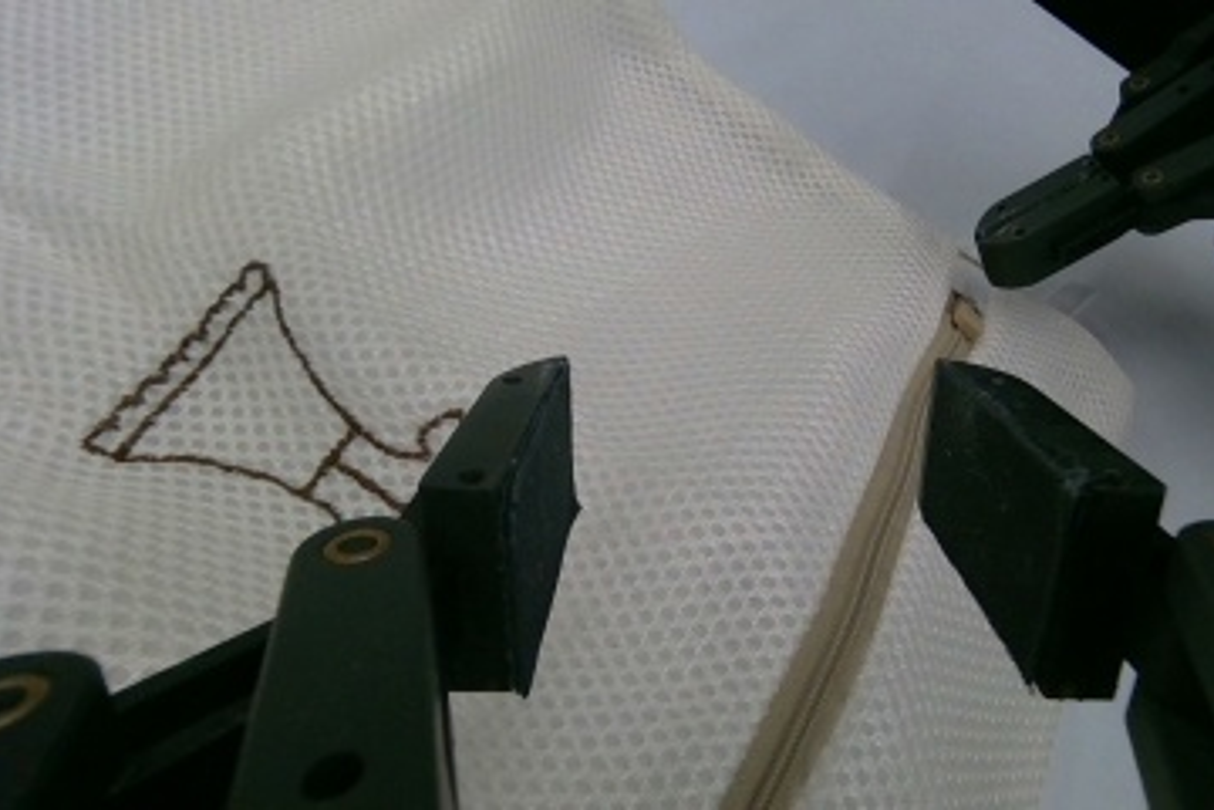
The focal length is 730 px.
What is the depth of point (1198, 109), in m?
0.213
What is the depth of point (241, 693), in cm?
6.9
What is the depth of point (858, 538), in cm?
19.0
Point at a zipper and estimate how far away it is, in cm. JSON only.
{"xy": [804, 713], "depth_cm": 16.1}
